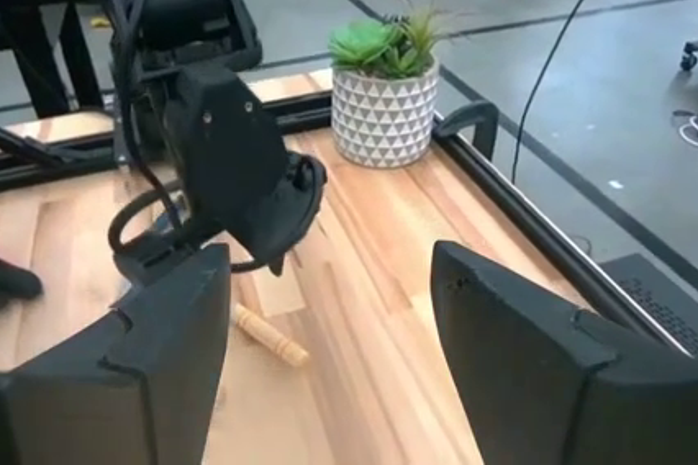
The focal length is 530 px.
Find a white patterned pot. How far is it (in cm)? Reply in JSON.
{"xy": [380, 107], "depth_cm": 63.2}
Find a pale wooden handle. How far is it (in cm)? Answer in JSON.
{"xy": [249, 323], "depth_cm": 48.2}
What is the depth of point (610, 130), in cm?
225.5
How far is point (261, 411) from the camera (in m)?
0.427
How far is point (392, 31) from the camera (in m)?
0.638
